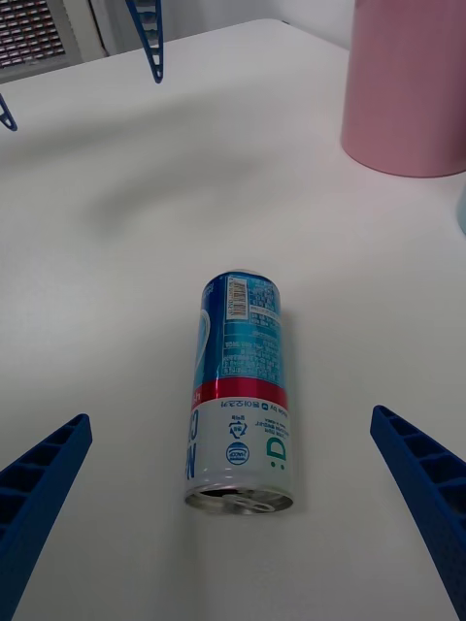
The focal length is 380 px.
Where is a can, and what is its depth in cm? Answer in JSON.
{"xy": [238, 437], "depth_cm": 17.4}
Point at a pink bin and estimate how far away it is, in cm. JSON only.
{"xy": [407, 84], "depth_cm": 31.8}
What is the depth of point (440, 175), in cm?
36.5
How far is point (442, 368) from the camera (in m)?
0.240
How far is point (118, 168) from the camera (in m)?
0.435
